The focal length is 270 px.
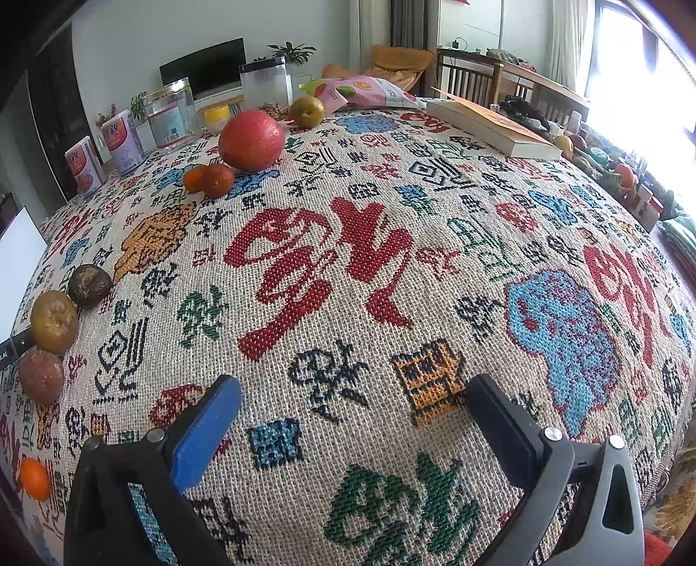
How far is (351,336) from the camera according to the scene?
127mm

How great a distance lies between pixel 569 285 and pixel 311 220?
0.621ft

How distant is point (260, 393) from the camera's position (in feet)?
0.360

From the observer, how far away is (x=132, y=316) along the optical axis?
0.444ft

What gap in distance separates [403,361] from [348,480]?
5.8cm

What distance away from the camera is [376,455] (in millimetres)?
93

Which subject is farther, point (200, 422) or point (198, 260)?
point (198, 260)

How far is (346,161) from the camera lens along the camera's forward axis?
9.40 inches

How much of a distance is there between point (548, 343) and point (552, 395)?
0.031 metres

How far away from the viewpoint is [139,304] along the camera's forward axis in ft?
0.461

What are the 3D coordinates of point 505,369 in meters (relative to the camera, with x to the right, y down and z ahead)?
(0.075, 0.034, 0.112)

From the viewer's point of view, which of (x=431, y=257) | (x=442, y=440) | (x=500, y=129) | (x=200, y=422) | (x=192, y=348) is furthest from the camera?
(x=500, y=129)

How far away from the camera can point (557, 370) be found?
108mm

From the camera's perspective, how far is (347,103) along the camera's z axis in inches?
13.86

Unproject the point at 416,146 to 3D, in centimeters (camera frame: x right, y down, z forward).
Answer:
(7.3, -17.3, 26.3)

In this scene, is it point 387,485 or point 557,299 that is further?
point 557,299

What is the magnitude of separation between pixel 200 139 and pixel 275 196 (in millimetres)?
312

